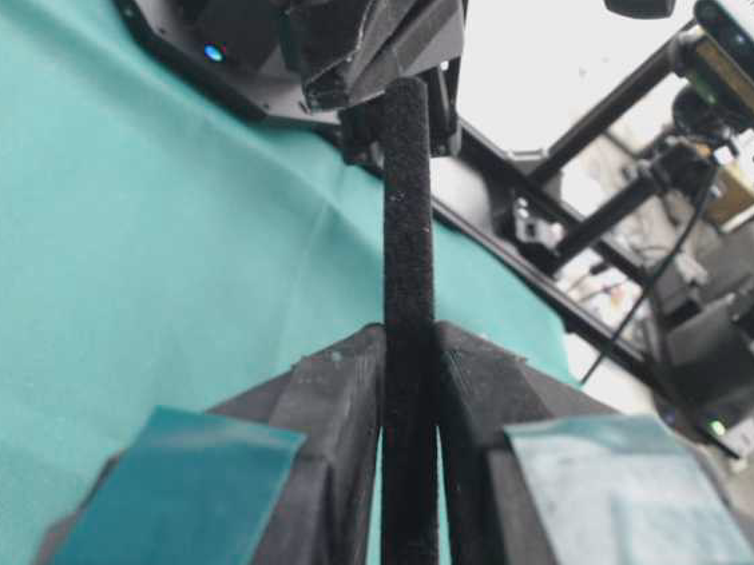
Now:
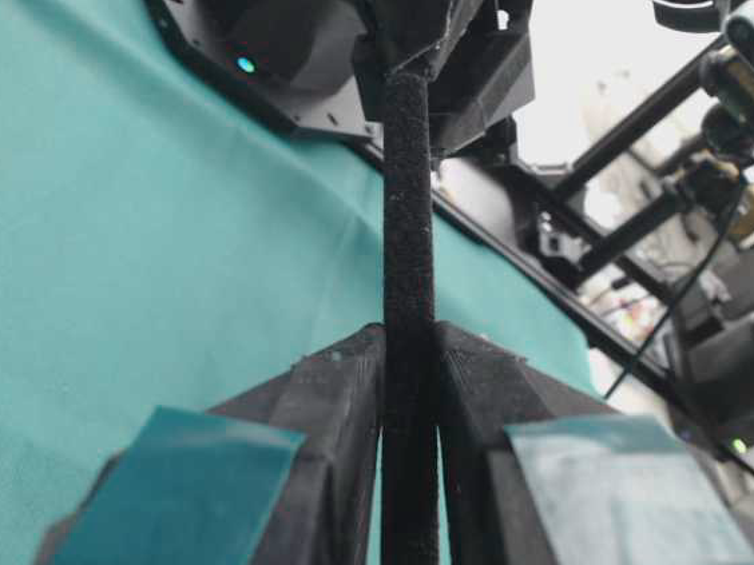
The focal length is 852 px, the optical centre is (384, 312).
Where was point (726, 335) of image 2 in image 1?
[704, 318]
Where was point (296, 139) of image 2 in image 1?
[265, 128]
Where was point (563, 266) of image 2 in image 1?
[540, 252]
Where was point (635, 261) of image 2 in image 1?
[613, 245]
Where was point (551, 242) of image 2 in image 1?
[528, 228]
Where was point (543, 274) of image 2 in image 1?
[520, 260]
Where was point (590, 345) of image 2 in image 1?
[567, 331]
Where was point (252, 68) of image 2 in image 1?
[219, 57]
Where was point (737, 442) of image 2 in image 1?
[715, 424]
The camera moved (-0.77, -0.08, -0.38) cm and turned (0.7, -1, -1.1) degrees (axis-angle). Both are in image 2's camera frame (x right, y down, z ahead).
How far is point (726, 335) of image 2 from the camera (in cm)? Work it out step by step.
Same point in image 1: (704, 318)
Lens distortion: small
Without the rotation = (704, 318) rotated by (-0.7, 1, 1.1) degrees = (721, 335)
Parallax in x = 721 - 726 = -5 px, too small to triangulate
Depth ≈ 82.1 cm
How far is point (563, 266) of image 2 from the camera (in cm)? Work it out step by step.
Same point in image 1: (540, 252)
Lens distortion: small
Without the rotation = (540, 252) rotated by (-0.7, 1, 1.1) degrees = (556, 265)
Parallax in x = 556 - 563 = -7 px, too small to triangulate
Depth ≈ 80.4 cm
